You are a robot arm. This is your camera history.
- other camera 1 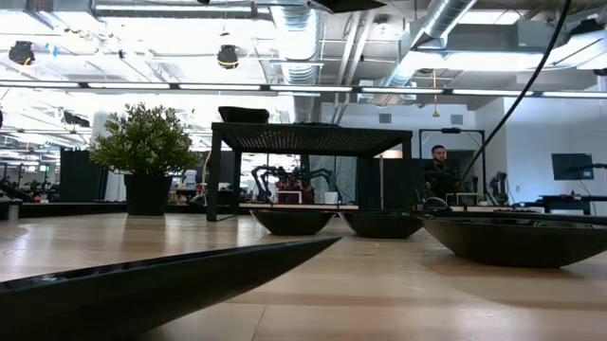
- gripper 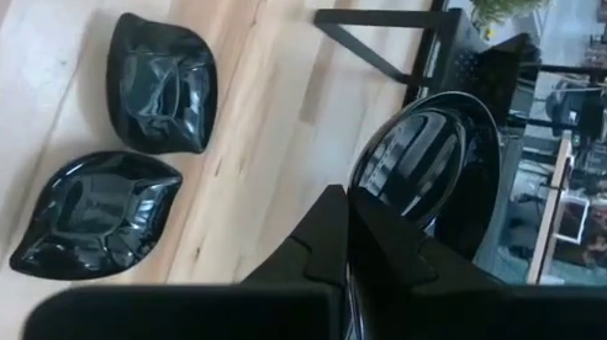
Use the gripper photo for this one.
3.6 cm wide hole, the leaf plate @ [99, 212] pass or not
Nope

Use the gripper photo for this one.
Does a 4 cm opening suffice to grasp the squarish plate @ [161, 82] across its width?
Nope

